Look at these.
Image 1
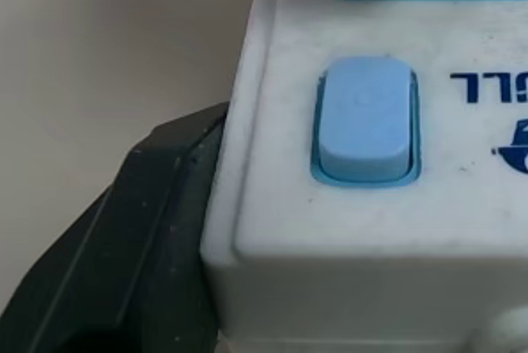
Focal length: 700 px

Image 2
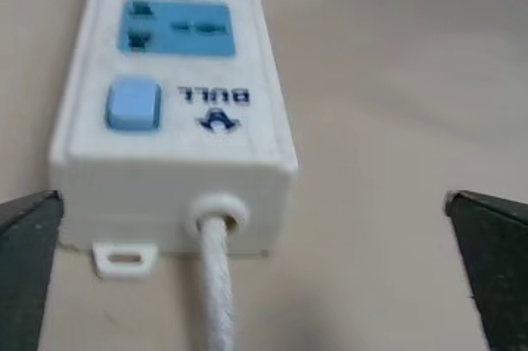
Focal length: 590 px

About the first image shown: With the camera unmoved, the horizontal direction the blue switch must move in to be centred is left.
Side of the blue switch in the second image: left.
